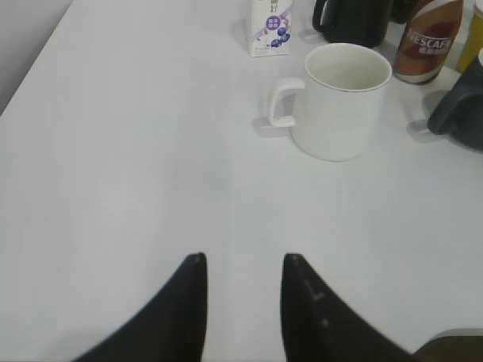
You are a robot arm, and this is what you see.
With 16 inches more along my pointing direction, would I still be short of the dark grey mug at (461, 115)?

no

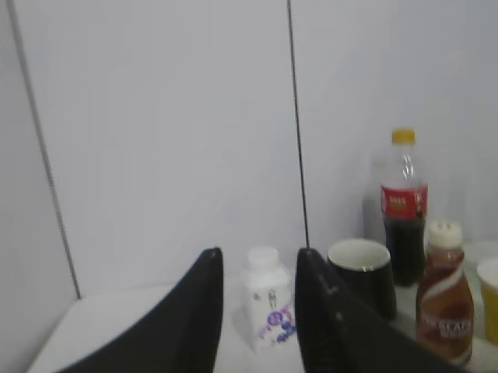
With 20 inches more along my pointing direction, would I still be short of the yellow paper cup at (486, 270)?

no

